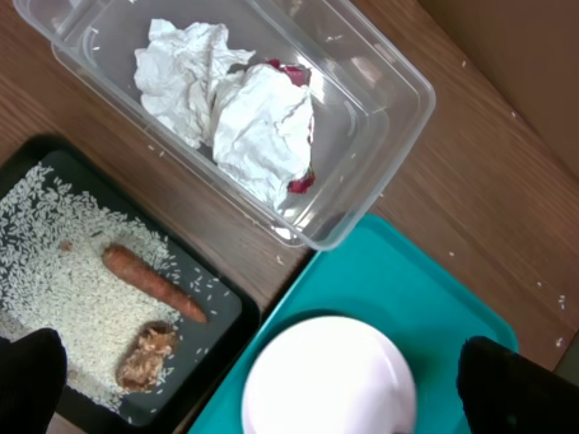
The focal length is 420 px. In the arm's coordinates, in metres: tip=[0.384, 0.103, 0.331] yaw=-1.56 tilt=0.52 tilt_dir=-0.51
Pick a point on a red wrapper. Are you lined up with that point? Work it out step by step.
Red wrapper: at (292, 77)
Going straight down, the gripper lands at: (172, 237)
Gap right in the picture ≈ 0.110 m
Gap up in the picture ≈ 0.157 m
Picture right, in the arm's axes = (cos(yaw), sin(yaw)) = (cos(-1.56), sin(-1.56)) = (0.011, -1.000)
Picture up, in the arm's axes = (-sin(yaw), cos(yaw)) = (1.000, 0.011)
Move = gap right × picture right + gap up × picture up = 0.110 × (0.011, -1.000) + 0.157 × (1.000, 0.011) = (0.158, -0.108) m
Target = tip + move = (0.384, 0.103) + (0.158, -0.108) = (0.542, -0.005) m
Distance to move = √(0.158² + (-0.108)²) = 0.191 m
Lined up (within 0.02 m)? 0.191 ≥ 0.02, so no
